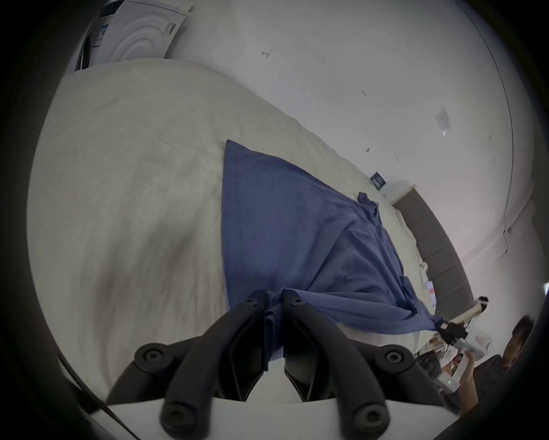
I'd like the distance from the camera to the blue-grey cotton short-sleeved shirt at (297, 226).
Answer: 0.221 m.
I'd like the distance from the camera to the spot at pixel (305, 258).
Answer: 0.193 m.
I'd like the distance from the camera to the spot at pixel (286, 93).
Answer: 0.820 m.
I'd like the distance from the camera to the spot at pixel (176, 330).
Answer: 0.086 m.
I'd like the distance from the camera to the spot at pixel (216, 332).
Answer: 0.057 m.
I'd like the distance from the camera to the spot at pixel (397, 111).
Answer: 0.772 m.
